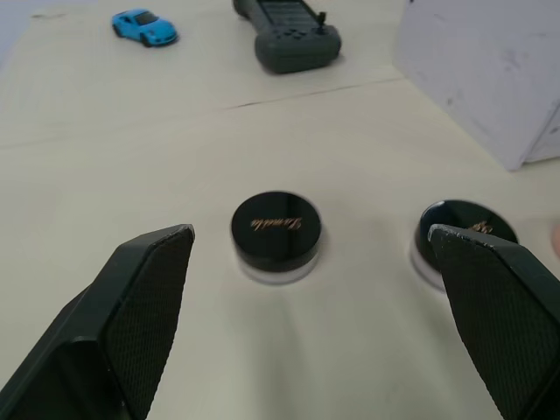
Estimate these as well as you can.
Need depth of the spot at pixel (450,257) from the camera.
I'd say 90 mm.

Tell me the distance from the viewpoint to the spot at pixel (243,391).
The camera is 154 mm from the spot at pixel (243,391).

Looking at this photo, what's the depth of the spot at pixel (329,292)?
I'd say 192 mm.

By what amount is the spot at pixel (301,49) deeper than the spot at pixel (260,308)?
Close to 162 mm.

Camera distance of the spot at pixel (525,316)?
Estimated at 64 mm.

